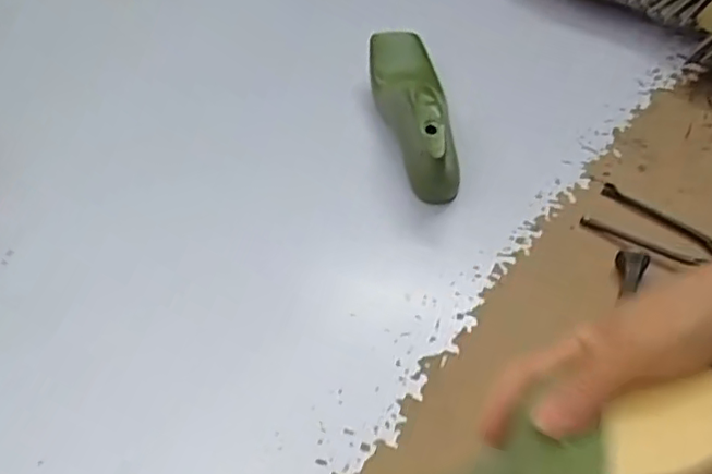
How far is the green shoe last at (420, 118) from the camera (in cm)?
71.0
